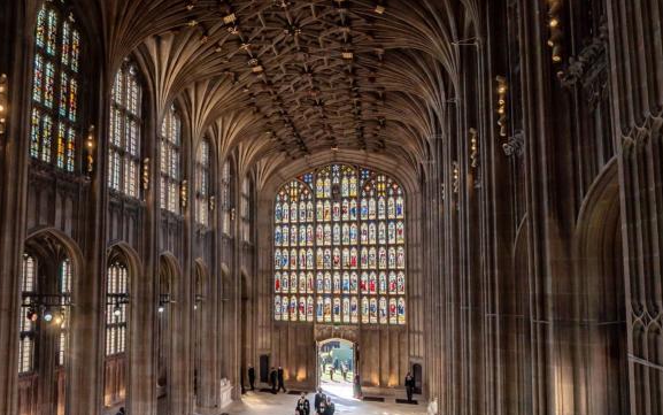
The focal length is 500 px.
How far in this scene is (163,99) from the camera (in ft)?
61.7

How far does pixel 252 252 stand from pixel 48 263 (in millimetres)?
17390

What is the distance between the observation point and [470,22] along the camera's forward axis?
16529mm

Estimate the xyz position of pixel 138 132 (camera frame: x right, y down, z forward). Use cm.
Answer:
(-723, -277, 1796)

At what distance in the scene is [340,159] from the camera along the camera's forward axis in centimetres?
3403

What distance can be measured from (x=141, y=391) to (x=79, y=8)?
12523mm

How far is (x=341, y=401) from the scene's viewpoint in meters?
28.2

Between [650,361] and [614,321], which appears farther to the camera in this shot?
[614,321]

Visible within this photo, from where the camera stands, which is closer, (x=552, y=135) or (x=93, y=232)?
(x=552, y=135)

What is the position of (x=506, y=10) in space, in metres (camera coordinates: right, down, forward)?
(3.83, -4.40, 12.52)

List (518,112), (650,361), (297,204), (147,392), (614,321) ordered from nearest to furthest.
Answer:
1. (650,361)
2. (614,321)
3. (518,112)
4. (147,392)
5. (297,204)

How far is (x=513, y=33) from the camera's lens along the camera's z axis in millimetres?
11907

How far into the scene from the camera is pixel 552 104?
350 inches

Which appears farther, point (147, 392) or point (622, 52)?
point (147, 392)

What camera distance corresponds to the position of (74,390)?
1301cm

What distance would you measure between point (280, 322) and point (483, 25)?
79.6 ft

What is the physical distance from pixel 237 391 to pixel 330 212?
13.5 meters

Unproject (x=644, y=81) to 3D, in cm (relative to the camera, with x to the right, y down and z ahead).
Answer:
(276, -111, 511)

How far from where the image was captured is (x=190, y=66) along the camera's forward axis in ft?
63.6

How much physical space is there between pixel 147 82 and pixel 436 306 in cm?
1747

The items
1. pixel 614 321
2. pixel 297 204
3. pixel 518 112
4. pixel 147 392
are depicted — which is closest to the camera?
pixel 614 321

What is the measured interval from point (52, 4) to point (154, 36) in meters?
4.94

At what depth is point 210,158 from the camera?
85.2 feet
